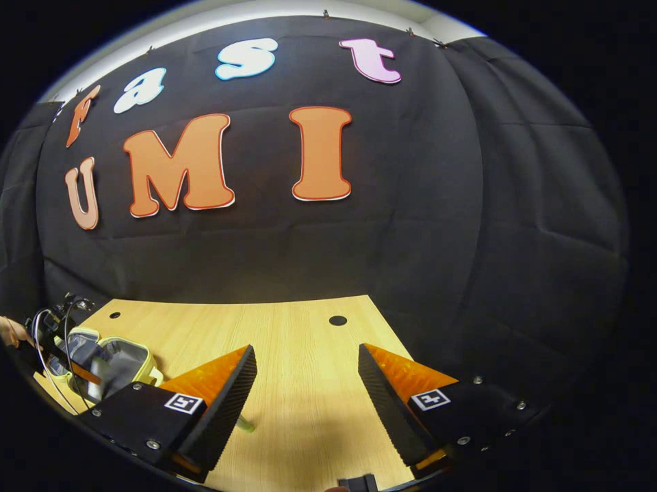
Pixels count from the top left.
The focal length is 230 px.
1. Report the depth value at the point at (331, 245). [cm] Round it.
It's about 68 cm away.
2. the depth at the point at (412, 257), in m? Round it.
0.74 m.
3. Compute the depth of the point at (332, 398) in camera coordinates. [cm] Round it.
Looks like 35 cm.
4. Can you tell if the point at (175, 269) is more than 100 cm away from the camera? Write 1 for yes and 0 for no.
0
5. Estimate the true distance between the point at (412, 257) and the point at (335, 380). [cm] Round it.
About 53 cm apart.
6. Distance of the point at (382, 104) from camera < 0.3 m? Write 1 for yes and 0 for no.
0
